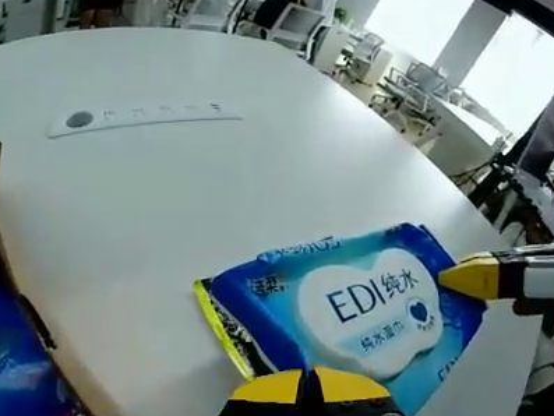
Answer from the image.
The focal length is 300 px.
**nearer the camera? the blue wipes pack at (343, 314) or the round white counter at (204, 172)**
blue wipes pack

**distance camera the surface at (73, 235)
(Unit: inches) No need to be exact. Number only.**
8

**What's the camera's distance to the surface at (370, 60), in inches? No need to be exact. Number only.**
154

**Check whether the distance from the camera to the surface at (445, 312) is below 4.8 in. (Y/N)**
N

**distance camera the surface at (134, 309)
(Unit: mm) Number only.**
191

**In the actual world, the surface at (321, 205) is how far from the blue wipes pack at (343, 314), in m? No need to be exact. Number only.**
0.22

